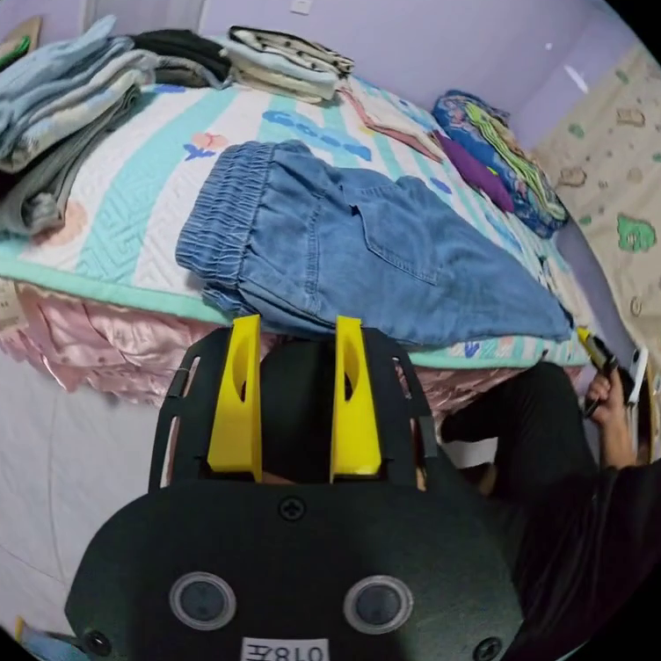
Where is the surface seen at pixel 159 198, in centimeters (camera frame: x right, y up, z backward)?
(-20.9, 16.5, -23.1)

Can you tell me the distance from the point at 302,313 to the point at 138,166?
31.3 centimetres

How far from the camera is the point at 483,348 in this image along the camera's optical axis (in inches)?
19.25

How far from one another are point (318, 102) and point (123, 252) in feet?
2.708

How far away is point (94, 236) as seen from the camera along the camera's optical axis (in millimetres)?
188

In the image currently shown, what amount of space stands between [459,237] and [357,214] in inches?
12.42

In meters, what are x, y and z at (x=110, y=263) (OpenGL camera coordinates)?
(-0.247, 0.074, -0.200)

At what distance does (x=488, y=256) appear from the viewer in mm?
577

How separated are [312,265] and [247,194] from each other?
10.6 cm

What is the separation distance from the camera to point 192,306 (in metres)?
0.245

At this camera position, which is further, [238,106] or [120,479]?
[120,479]

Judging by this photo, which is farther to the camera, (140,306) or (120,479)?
(120,479)

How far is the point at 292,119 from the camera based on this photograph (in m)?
0.492

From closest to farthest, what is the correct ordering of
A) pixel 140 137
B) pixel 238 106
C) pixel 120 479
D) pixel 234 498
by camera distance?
pixel 234 498 → pixel 140 137 → pixel 238 106 → pixel 120 479

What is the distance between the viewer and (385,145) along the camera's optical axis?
659 millimetres

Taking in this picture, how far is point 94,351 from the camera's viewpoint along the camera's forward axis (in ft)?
0.922

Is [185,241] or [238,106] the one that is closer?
[185,241]

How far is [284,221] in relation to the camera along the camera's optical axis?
0.252 metres

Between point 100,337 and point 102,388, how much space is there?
0.400 meters

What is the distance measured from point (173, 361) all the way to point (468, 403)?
40.00 inches

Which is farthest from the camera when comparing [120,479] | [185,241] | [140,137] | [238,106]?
[120,479]

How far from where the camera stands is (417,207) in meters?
0.440

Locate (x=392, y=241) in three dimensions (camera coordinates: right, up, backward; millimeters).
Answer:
(93, 128, -343)
